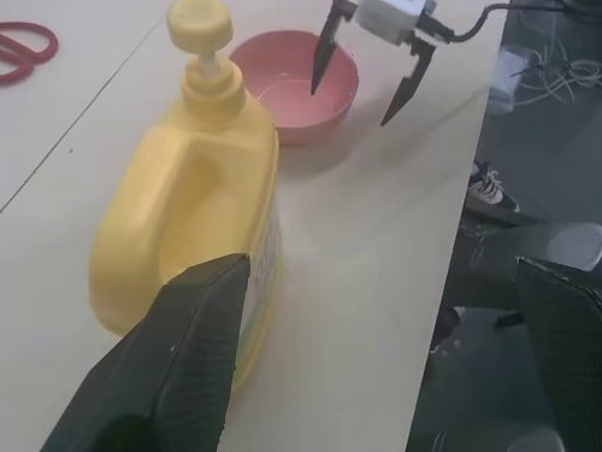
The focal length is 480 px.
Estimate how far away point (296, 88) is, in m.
0.484
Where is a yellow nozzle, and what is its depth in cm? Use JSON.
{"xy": [200, 25], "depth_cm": 20.2}
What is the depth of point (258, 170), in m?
0.252
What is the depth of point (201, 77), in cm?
21.3
